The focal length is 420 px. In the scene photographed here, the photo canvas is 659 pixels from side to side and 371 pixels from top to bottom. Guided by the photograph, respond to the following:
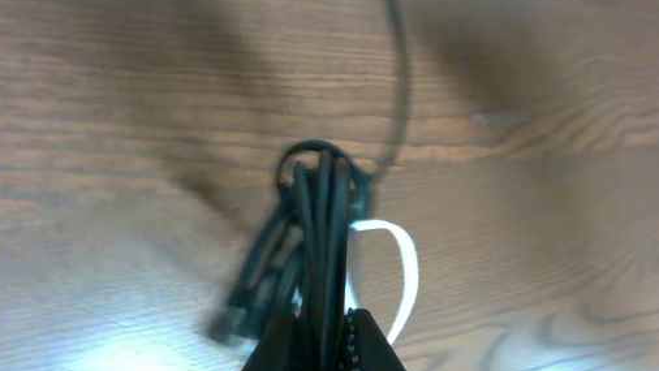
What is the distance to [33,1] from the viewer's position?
272 mm

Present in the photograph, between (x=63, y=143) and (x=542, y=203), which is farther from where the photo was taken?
(x=542, y=203)

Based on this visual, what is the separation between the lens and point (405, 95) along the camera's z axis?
0.406 m

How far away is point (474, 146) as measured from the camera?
443 mm

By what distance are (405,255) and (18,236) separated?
0.979 ft

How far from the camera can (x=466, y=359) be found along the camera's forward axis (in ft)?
1.376

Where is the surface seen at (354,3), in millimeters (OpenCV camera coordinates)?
(23, -167, 387)

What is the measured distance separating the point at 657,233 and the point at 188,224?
2.067 ft

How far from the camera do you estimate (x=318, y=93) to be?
36.4cm

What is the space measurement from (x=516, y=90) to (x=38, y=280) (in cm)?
48.0

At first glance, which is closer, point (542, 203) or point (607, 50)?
point (542, 203)

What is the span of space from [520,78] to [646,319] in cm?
37.5

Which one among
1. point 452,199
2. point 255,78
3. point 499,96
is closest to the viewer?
point 255,78

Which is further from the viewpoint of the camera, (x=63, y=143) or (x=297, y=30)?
(x=297, y=30)

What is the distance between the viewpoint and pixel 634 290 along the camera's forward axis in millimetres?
557

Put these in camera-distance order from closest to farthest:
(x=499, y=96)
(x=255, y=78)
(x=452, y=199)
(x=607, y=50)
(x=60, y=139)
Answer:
(x=60, y=139), (x=255, y=78), (x=452, y=199), (x=499, y=96), (x=607, y=50)

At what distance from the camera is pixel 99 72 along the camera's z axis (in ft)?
0.945

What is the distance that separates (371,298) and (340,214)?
0.295 m

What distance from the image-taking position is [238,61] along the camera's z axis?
1.094 ft

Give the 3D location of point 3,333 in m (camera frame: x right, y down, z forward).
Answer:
(-0.200, 0.091, 0.255)

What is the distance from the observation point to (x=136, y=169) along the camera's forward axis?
0.966ft

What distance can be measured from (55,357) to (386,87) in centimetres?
33.0

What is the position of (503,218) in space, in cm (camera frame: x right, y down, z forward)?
(18.6, 3.5, 45.5)
